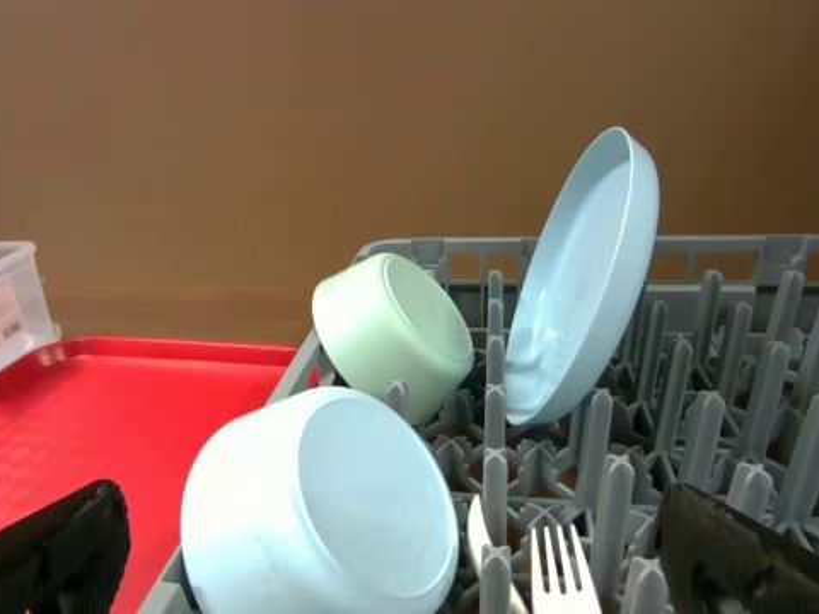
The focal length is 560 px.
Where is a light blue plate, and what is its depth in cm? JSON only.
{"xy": [592, 254], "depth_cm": 36.9}
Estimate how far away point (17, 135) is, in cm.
65.8
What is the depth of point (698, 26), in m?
0.479
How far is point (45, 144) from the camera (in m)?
0.656
